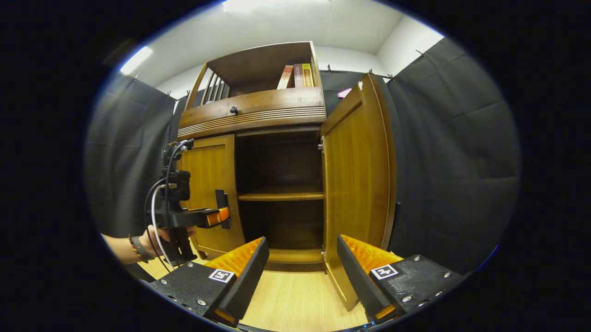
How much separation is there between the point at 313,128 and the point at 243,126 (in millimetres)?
221

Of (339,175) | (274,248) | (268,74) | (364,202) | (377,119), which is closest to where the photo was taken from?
(377,119)

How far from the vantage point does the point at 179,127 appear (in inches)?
17.45

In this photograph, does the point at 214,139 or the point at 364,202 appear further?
the point at 214,139

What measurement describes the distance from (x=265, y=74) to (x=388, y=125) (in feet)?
3.034

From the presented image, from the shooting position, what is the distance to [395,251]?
0.827 m

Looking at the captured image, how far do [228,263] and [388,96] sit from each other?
134.8 cm

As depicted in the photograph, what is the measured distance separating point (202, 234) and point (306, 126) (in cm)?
62.1

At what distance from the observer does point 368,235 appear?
16.0 cm

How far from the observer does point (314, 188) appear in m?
0.586

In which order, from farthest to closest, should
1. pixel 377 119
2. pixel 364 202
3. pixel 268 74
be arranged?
pixel 268 74 → pixel 364 202 → pixel 377 119

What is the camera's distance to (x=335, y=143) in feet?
1.011

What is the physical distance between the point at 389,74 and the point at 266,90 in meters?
1.109

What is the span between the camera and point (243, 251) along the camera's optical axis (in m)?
0.110

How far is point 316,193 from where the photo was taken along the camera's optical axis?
0.473m

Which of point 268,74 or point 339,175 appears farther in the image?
point 268,74

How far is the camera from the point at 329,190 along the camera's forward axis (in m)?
0.383

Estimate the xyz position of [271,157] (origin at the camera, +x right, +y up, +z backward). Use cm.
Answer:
(-13.8, 7.7, -80.6)

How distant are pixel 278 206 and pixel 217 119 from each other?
1.969ft

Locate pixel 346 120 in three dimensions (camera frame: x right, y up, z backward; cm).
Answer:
(8.4, 9.3, -22.5)

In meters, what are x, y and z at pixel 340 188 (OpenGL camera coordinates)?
(0.090, -0.043, -0.288)

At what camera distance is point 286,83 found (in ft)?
1.900

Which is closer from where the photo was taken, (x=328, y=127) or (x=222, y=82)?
(x=328, y=127)
